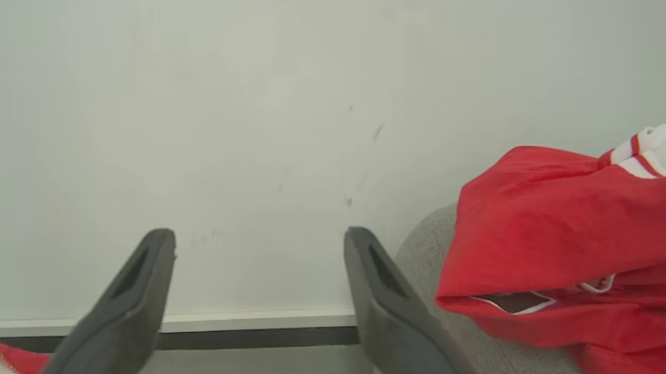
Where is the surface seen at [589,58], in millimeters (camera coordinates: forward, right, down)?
(495, 270, -135)

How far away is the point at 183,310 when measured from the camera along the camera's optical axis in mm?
585

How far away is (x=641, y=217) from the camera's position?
219 mm

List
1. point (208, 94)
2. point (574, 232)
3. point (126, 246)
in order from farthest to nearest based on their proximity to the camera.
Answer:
1. point (126, 246)
2. point (208, 94)
3. point (574, 232)

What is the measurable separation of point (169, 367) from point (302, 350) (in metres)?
0.204

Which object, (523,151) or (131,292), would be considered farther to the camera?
(523,151)

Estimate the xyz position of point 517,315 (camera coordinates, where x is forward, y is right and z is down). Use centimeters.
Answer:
(22.6, 9.5, 6.7)

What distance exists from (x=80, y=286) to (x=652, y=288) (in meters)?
0.620

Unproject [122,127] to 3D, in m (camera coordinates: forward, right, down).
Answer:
(0.470, -0.243, -0.071)

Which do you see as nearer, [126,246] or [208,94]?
[208,94]

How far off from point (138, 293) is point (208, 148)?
426 millimetres

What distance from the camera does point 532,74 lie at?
0.496 meters

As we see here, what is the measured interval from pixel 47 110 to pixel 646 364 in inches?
22.15

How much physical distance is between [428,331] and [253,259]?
50.2 centimetres

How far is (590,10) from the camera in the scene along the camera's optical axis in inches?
18.65

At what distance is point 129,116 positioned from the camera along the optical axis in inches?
18.35

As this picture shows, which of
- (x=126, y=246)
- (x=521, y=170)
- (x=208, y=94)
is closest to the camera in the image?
(x=521, y=170)

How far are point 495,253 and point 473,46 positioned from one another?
30.4 cm

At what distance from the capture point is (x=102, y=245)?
0.528 metres

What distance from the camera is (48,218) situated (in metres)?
0.505

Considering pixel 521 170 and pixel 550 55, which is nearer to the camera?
pixel 521 170

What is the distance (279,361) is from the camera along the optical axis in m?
0.608

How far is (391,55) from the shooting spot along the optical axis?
0.472 meters
